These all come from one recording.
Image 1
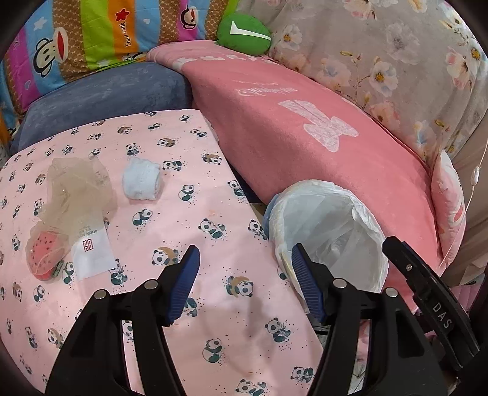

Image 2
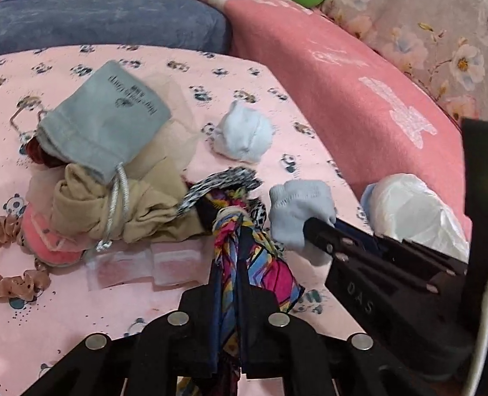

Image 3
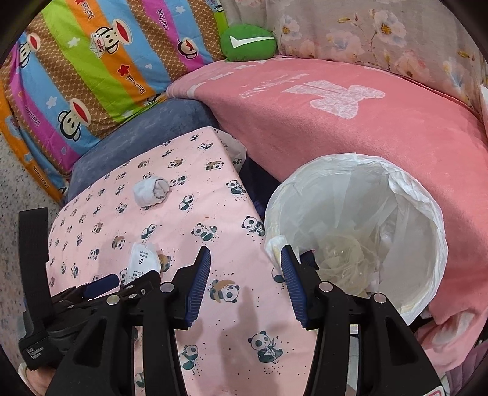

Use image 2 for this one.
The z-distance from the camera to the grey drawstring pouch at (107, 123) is 17 cm.
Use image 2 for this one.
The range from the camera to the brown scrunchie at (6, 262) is 14 cm.
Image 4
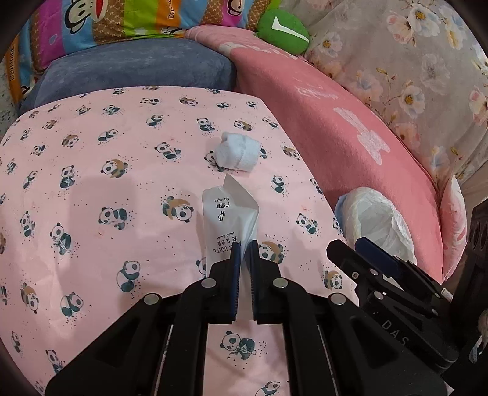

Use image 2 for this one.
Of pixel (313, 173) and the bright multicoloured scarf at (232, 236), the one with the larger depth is pixel (313, 173).
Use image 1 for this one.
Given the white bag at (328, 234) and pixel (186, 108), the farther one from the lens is pixel (186, 108).
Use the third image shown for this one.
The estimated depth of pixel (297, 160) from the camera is 43 cm.
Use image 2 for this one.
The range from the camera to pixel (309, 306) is 23 cm.
